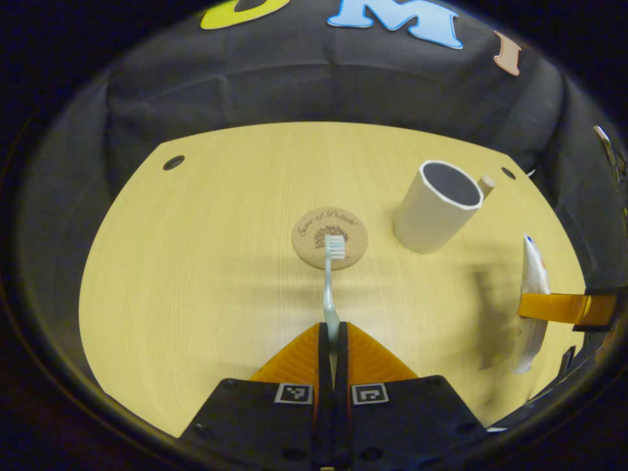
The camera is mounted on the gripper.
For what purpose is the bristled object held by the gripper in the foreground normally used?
It is normally used for cleaning teeth.
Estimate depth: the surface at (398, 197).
Approx. 29.7cm.
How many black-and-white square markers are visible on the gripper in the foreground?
Two black-and-white square markers are visible on the gripper.
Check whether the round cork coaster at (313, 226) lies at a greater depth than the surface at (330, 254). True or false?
True.
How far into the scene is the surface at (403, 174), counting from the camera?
Approx. 33.1cm.
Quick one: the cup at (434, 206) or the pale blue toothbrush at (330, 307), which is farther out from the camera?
The cup.
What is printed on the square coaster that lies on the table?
The coaster is round rather than square, and it bears dark lettering and a dark design.
